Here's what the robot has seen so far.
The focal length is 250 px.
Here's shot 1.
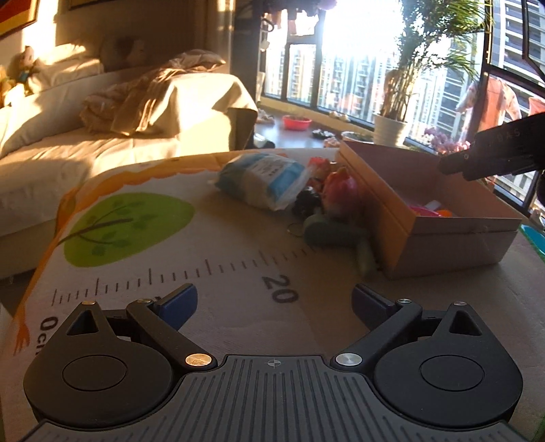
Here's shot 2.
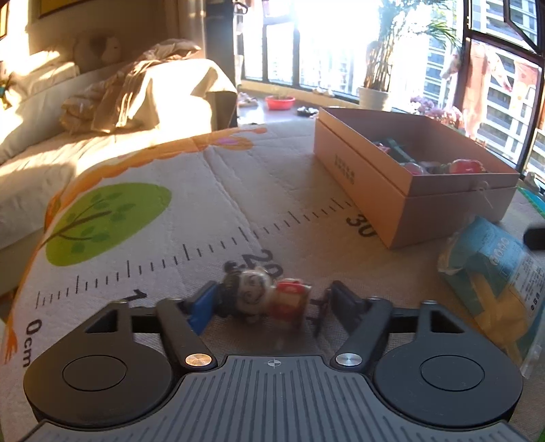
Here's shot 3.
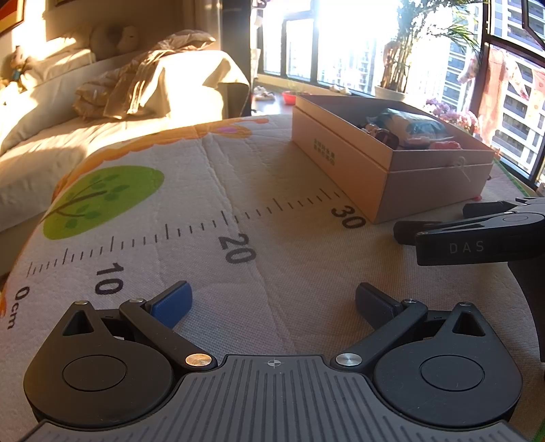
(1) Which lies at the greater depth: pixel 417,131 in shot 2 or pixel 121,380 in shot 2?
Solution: Pixel 417,131 in shot 2, it's more distant.
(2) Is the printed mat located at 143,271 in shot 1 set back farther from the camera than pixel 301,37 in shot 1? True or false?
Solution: false
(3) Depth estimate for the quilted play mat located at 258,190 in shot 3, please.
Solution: Around 24.7 centimeters.
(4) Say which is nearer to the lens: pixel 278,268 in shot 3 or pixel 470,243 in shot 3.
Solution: Pixel 470,243 in shot 3 is the nearer one.
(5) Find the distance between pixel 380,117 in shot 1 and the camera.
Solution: Its depth is about 179.6 centimeters.
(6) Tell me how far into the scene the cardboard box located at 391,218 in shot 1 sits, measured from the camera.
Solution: The cardboard box located at 391,218 in shot 1 sits about 21.0 centimeters away.
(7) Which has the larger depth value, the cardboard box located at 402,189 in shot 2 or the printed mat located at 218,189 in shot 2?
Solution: Farther: the printed mat
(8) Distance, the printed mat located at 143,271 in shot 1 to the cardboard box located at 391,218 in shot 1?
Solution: ~22.3 centimeters
